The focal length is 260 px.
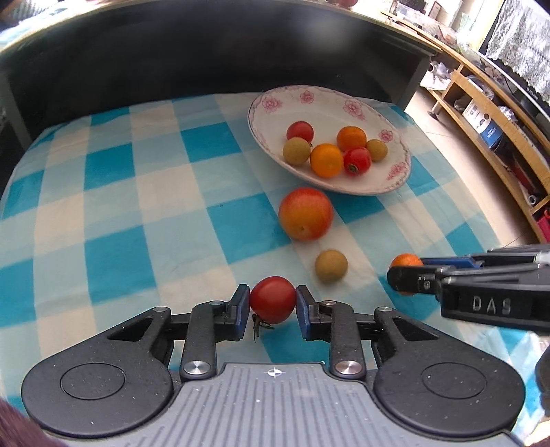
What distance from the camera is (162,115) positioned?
10.36 inches

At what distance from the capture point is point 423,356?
0.059m

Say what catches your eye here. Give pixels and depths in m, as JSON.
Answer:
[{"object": "white floral plate", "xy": [344, 113], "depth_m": 0.298}, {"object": "red cherry tomato", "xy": [272, 299], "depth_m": 0.140}, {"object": "large red-orange tomato", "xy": [305, 213], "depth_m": 0.185}, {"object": "blue-and-white checked cloth", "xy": [138, 206], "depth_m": 0.196}, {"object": "brown longan", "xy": [331, 265], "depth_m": 0.182}, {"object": "dark table", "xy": [206, 52], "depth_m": 0.237}]

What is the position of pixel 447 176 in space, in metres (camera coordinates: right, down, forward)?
(0.239, -0.077, 0.289)

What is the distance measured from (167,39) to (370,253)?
1.008ft

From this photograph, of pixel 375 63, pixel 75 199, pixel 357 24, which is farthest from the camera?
pixel 375 63

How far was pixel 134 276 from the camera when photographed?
16.6cm

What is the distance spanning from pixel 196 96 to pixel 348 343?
32.4 centimetres

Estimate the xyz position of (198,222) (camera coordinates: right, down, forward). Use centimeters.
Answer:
(-6.1, -0.8, 20.1)

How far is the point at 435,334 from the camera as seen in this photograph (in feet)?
0.238

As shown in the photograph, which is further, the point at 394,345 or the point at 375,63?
the point at 375,63

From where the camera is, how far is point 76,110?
0.754 ft

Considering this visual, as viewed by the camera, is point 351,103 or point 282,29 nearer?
point 282,29

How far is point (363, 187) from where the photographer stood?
9.31 inches

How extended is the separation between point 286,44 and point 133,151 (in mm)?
220

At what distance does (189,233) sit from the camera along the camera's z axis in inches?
7.67

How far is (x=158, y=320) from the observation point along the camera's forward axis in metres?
0.087

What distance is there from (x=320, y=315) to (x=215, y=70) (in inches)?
11.67
